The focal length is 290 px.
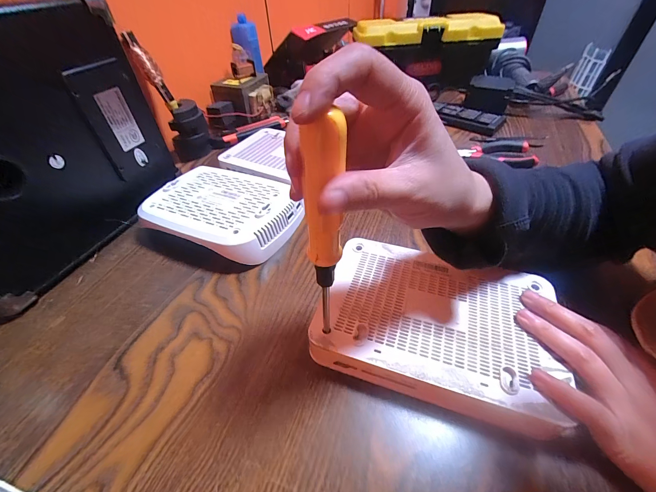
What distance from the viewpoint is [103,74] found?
0.937ft

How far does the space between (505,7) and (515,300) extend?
1348 mm

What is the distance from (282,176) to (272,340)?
0.216 meters

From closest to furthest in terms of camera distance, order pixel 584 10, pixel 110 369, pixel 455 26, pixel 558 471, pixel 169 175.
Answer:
pixel 558 471 → pixel 110 369 → pixel 169 175 → pixel 455 26 → pixel 584 10

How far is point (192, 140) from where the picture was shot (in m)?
0.454

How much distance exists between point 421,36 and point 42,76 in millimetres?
587

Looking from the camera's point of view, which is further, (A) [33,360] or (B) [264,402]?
(A) [33,360]

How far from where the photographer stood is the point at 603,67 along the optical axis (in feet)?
4.050

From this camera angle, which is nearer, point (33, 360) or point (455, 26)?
point (33, 360)

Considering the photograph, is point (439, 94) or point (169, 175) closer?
point (169, 175)

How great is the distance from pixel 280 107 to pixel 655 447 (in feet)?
2.134

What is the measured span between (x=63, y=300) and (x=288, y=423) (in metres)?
0.255

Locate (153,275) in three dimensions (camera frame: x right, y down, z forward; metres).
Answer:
(-0.183, 0.031, 0.303)

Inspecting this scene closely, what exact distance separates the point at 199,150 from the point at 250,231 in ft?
0.841

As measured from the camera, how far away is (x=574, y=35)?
3.888 ft

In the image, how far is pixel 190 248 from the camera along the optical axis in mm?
302

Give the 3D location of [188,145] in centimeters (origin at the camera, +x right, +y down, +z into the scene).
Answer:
(-22.2, -15.9, 45.7)

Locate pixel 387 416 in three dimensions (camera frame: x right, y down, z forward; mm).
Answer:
(42, 120, 203)

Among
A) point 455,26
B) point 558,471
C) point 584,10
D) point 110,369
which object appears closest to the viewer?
point 558,471

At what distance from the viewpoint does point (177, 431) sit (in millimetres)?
202

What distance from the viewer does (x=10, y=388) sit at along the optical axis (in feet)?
0.740

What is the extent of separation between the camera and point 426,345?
211 millimetres

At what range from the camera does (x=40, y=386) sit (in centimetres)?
22.6
